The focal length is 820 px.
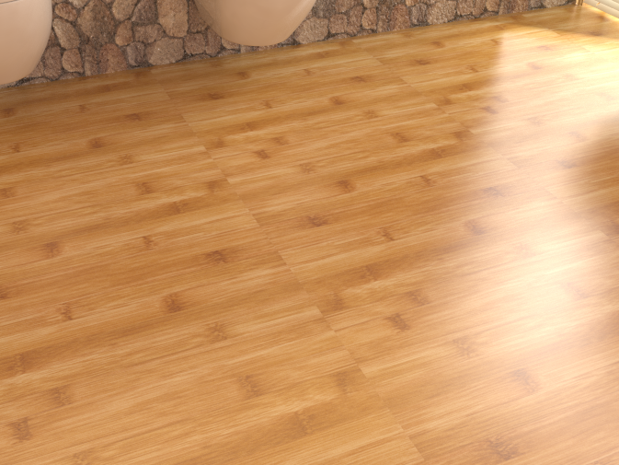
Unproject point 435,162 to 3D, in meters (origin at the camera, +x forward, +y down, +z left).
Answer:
(2.48, -0.21, -0.38)

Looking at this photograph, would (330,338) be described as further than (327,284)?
No

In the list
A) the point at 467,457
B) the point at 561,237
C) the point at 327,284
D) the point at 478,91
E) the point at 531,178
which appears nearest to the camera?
the point at 467,457

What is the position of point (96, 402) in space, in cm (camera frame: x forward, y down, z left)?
(163, 34, 43)

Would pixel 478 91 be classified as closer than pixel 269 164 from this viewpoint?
No

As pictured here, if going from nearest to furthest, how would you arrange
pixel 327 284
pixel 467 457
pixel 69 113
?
pixel 467 457, pixel 327 284, pixel 69 113

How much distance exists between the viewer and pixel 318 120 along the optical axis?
2685 mm

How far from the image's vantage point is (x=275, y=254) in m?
2.06

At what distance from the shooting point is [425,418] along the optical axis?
1634mm

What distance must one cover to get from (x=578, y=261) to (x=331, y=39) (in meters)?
1.54

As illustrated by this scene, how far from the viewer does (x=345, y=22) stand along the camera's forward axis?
3221mm

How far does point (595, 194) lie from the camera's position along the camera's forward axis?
7.72ft

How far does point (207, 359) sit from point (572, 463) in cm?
75

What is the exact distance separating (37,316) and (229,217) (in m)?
0.58

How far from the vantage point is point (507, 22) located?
3.49 meters

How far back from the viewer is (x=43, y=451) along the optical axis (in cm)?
153

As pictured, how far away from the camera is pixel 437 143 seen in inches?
102

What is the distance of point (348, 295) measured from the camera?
6.37 feet

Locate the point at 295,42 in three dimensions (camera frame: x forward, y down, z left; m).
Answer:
(3.17, -0.74, 0.05)

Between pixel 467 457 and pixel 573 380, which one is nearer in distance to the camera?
pixel 467 457

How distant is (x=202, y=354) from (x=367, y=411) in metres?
0.37

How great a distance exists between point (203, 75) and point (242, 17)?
1.39 ft

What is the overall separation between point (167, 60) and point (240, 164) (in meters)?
0.77
